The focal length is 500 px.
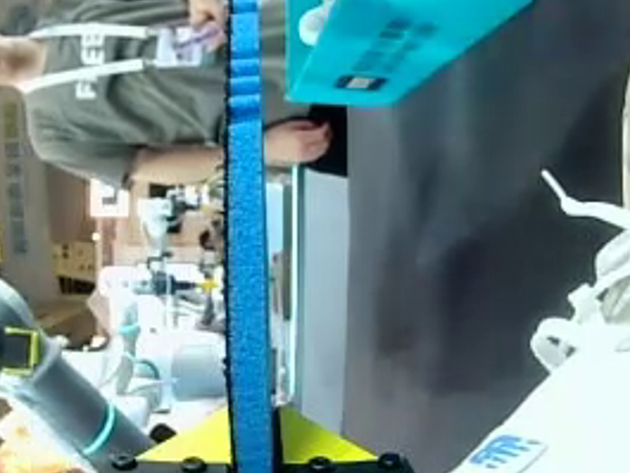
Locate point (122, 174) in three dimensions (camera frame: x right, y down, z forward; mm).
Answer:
(-431, -139, 1061)

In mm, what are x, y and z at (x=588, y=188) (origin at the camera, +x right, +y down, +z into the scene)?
(178, -29, 288)

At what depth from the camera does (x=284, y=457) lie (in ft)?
0.29

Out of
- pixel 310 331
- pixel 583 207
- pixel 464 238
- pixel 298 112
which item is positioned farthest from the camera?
pixel 310 331

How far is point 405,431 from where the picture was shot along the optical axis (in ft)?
1.95

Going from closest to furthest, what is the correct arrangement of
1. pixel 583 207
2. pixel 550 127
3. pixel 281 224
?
1. pixel 583 207
2. pixel 550 127
3. pixel 281 224

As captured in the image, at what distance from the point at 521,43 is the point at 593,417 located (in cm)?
31.8

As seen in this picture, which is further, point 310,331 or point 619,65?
point 310,331

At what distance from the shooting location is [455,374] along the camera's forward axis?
472mm

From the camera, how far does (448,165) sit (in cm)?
49.9

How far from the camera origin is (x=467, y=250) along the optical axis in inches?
18.15

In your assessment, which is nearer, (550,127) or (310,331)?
(550,127)

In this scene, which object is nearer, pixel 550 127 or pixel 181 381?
pixel 550 127

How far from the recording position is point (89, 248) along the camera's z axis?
21.002ft

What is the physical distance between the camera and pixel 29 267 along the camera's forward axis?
625.0 cm

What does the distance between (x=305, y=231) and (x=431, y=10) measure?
1.01 m

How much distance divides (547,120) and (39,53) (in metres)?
0.98

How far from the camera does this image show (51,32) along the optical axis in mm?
894

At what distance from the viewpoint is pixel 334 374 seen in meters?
1.36

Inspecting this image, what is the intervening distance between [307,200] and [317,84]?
0.79 m

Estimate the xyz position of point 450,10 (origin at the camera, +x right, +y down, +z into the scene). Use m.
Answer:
(0.112, -0.177, 0.360)

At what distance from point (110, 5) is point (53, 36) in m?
0.14

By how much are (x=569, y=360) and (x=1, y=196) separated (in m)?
7.33
